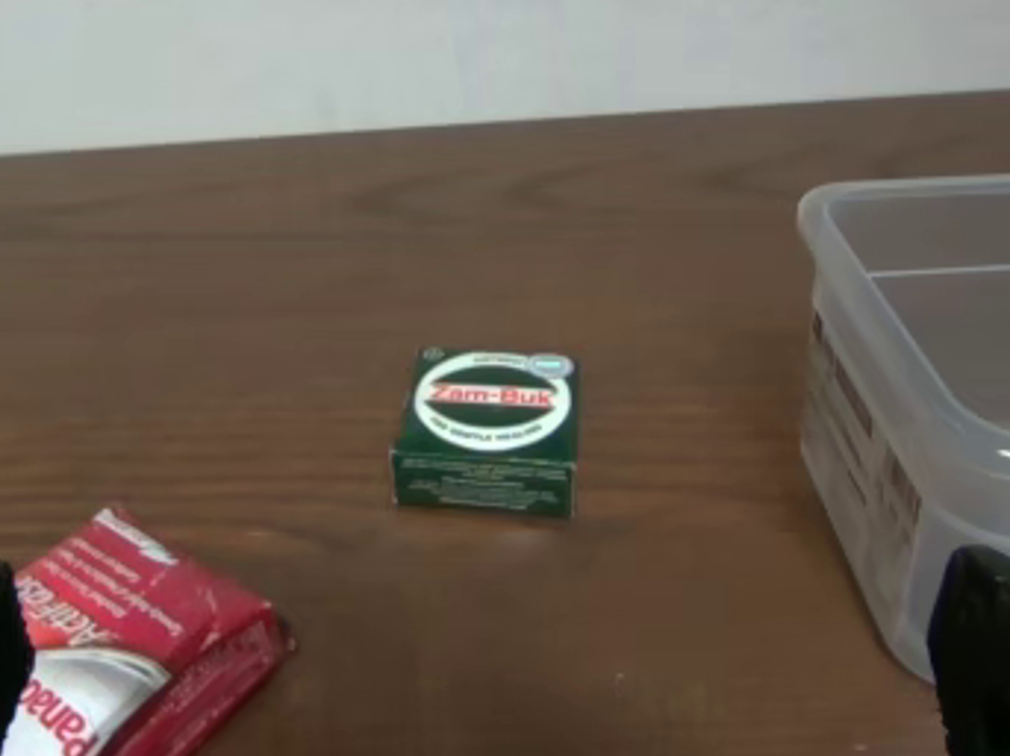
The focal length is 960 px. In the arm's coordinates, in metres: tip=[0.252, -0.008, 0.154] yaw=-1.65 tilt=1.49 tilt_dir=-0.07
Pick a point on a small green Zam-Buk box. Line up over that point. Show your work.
Small green Zam-Buk box: pixel (484, 454)
Spot straight below the gripper: below the picture
Error right in the picture ≈ 0.005 m
Error up in the picture ≈ 0.178 m
Picture right, in the arm's axes = (cos(yaw), sin(yaw)) = (cos(-1.65), sin(-1.65)) = (-0.079, -0.997)
Picture up, in the arm's axes = (-sin(yaw), cos(yaw)) = (0.997, -0.079)
Move = error right × picture right + error up × picture up = 0.005 × (-0.079, -0.997) + 0.178 × (0.997, -0.079) = (0.177, -0.019) m
New position = tip + move = (0.252, -0.008) + (0.177, -0.019) = (0.429, -0.027) m
Length of the move = √(0.177² + (-0.019)²) = 0.178 m
Already lined up (within 0.02 m)? 0.178 ≥ 0.02, so no
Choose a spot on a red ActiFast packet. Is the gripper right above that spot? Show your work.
Red ActiFast packet: pixel (157, 639)
Spot straight below the gripper: below the picture
Error right in the picture ≈ -0.082 m
Error up in the picture ≈ 0.099 m
Picture right, in the arm's axes = (cos(yaw), sin(yaw)) = (cos(-1.65), sin(-1.65)) = (-0.079, -0.997)
Picture up, in the arm's axes = (-sin(yaw), cos(yaw)) = (0.997, -0.079)
Move = error right × picture right + error up × picture up = -0.082 × (-0.079, -0.997) + 0.099 × (0.997, -0.079) = (0.105, 0.074) m
New position = tip + move = (0.252, -0.008) + (0.105, 0.074) = (0.357, 0.066) m
Length of the move = √(0.105² + 0.074²) = 0.128 m
Lined up (within 0.02 m)? 0.128 ≥ 0.02, so no
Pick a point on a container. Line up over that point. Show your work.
Container: pixel (1008, 286)
Spot straight below the gripper: below the picture
Error right in the picture ≈ 0.186 m
Error up in the picture ≈ 0.212 m
Picture right, in the arm's axes = (cos(yaw), sin(yaw)) = (cos(-1.65), sin(-1.65)) = (-0.079, -0.997)
Picture up, in the arm's axes = (-sin(yaw), cos(yaw)) = (0.997, -0.079)
Move = error right × picture right + error up × picture up = 0.186 × (-0.079, -0.997) + 0.212 × (0.997, -0.079) = (0.197, -0.202) m
New position = tip + move = (0.252, -0.008) + (0.197, -0.202) = (0.449, -0.210) m
Length of the move = √(0.197² + (-0.202)²) = 0.282 m
Already lined up (within 0.02 m)? 0.282 ≥ 0.02, so no
